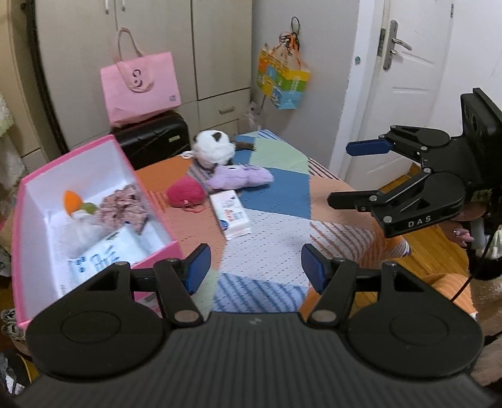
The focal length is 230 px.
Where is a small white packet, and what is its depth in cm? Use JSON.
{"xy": [229, 210], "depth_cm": 35.9}
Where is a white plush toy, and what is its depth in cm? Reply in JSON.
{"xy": [211, 149], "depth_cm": 42.7}
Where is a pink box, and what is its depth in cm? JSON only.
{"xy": [98, 167], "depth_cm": 36.7}
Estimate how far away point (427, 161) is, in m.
0.179
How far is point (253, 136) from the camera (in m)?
0.577
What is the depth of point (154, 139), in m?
0.878
